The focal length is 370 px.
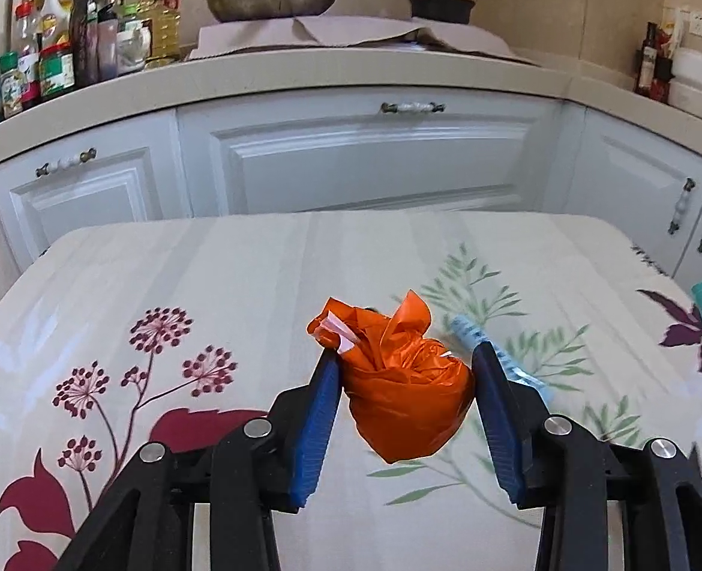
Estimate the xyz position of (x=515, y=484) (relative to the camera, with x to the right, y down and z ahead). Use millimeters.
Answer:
(33, 43, 64)

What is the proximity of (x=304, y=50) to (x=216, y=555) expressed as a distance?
57.2 centimetres

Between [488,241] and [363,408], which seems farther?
[488,241]

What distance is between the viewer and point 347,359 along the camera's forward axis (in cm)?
11.1

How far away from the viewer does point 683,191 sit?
0.44m

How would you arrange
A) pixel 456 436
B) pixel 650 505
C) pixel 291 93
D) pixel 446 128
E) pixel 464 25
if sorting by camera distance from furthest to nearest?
pixel 464 25, pixel 446 128, pixel 291 93, pixel 456 436, pixel 650 505

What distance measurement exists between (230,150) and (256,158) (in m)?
0.05

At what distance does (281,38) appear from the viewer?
0.56 metres

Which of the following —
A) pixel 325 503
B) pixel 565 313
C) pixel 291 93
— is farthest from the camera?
pixel 291 93

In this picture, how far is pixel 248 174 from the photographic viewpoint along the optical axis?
57.0 cm

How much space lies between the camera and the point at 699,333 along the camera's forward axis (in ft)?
0.75

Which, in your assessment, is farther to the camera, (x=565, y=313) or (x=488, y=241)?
(x=488, y=241)

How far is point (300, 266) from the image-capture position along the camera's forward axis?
1.081 ft

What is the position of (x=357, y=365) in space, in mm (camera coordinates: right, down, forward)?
(2, 24, 109)

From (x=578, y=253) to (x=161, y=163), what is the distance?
0.58 metres

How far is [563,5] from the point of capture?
0.64 meters

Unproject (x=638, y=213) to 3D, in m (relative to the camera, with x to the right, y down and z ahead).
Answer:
(0.577, -0.142, 0.571)

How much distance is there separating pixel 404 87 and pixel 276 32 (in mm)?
275

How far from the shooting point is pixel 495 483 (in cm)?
16.4

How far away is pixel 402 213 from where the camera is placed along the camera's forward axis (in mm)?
409

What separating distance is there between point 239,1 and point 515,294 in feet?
2.42

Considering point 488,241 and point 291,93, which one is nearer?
point 488,241

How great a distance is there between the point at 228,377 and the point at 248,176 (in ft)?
1.39
